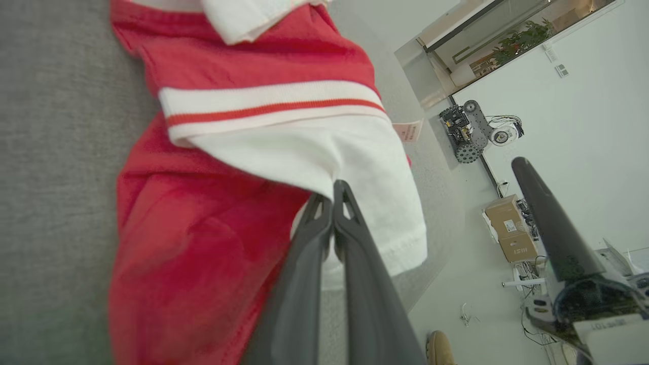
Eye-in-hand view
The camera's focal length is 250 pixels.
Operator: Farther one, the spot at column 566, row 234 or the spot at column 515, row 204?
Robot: The spot at column 515, row 204
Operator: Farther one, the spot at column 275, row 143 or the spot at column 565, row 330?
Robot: The spot at column 565, row 330
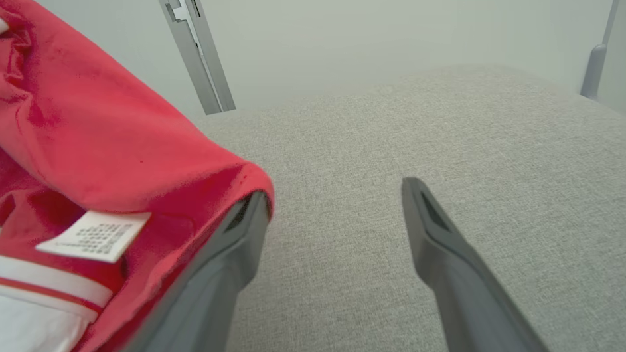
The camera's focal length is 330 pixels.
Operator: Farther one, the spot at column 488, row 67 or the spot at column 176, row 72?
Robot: The spot at column 176, row 72
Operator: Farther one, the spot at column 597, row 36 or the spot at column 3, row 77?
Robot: The spot at column 597, row 36
